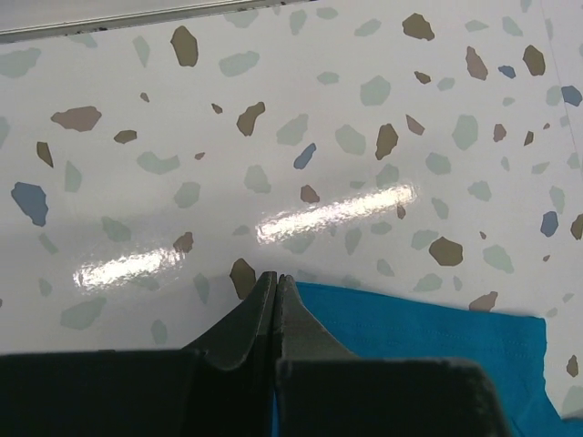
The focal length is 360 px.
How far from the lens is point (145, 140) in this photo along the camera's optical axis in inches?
6.70

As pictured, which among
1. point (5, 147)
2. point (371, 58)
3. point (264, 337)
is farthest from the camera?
point (371, 58)

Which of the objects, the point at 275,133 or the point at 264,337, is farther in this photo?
the point at 275,133

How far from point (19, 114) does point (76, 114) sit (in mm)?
24

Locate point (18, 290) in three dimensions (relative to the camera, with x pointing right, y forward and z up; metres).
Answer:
(-0.126, 0.158, -0.031)

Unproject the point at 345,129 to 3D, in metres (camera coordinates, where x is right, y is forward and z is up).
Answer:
(0.026, 0.189, 0.049)

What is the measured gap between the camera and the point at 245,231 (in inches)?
6.99

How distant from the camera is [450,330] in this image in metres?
0.195

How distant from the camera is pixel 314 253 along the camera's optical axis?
18.4cm

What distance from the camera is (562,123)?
215 millimetres

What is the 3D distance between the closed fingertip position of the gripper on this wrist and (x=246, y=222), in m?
0.042

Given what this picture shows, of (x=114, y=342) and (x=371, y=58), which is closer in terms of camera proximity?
(x=114, y=342)

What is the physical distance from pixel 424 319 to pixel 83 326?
17.1 cm

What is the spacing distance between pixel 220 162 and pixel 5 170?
9.6cm

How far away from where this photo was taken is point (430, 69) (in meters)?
0.199

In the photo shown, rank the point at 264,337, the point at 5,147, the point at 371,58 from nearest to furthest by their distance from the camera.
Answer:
the point at 264,337 → the point at 5,147 → the point at 371,58

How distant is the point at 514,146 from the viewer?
208mm

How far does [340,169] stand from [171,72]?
0.097m

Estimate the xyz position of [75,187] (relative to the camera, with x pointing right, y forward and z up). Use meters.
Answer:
(-0.104, 0.164, 0.016)

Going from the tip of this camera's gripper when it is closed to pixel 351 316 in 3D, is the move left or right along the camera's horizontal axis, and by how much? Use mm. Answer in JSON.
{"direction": "right", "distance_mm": 36}

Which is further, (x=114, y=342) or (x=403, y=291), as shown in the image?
(x=403, y=291)

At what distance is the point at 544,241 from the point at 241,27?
8.28 inches

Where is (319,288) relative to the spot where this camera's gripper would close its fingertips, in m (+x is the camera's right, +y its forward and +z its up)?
(0.019, 0.035, -0.010)

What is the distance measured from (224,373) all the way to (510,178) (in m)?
0.217

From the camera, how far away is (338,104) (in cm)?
18.9

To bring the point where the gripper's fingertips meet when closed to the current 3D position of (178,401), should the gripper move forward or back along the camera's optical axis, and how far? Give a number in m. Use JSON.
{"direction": "back", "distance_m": 0.116}

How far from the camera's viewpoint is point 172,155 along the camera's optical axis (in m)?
0.172
